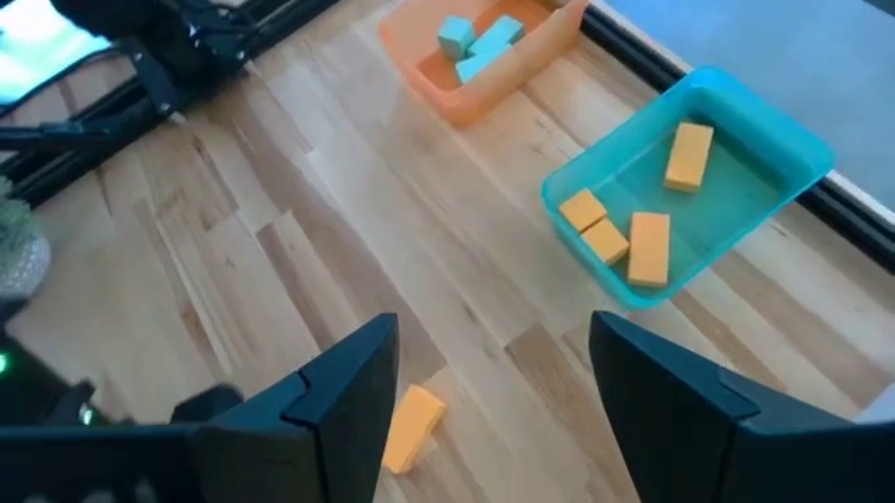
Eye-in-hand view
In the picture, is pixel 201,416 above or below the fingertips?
below
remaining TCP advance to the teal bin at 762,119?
11.1 inches
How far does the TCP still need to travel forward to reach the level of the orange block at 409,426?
7.2 inches
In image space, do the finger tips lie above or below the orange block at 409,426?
above
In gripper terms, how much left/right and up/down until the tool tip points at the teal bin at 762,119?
right: 9.3 inches, up: 1.1 inches
